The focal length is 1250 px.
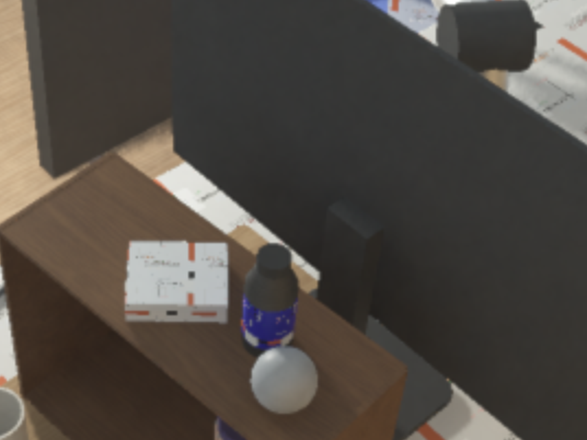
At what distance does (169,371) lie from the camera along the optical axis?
1100mm

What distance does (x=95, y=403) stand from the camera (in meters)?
1.399

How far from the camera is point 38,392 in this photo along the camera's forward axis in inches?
55.26

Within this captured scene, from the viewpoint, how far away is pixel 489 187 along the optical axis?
109.7 centimetres

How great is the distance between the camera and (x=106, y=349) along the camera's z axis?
57.18 inches

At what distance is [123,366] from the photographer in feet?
4.715
